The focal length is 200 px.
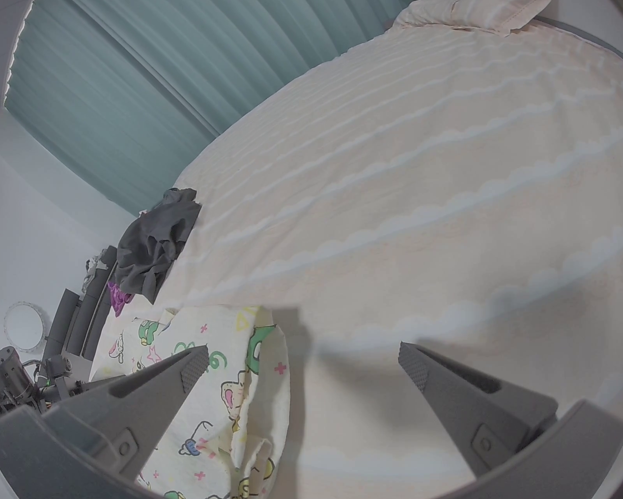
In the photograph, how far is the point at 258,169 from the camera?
0.36 meters

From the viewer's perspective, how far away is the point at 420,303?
11.4cm

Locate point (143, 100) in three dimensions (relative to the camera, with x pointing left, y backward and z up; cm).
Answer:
(122.5, -97.5, 111.7)

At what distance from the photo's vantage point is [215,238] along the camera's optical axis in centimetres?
30.5

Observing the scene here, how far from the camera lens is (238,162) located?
1.550 ft

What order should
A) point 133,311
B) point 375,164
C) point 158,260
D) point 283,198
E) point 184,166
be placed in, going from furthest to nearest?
1. point 184,166
2. point 133,311
3. point 158,260
4. point 283,198
5. point 375,164

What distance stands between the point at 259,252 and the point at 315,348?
0.13 meters

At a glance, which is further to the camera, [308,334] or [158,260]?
[158,260]

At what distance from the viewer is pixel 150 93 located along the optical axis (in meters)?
0.95

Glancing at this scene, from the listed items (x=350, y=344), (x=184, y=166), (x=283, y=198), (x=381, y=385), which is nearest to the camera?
(x=381, y=385)

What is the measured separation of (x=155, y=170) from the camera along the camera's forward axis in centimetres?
148.4

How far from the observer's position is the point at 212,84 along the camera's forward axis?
1013 mm

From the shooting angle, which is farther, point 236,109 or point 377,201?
point 236,109

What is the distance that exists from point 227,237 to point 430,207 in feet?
0.85

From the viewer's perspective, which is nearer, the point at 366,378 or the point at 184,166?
the point at 366,378

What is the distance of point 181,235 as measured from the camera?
35.6 centimetres

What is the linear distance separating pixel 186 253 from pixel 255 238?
19.8cm

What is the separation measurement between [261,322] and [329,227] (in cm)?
10.5

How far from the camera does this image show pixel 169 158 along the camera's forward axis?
1411mm

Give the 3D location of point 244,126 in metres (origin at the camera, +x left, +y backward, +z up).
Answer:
(0.284, -0.764, 0.536)

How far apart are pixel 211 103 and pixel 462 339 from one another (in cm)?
167.6

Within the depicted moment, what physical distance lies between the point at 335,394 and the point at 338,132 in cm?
31.4

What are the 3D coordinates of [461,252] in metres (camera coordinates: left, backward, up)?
(-0.097, -0.114, -0.002)
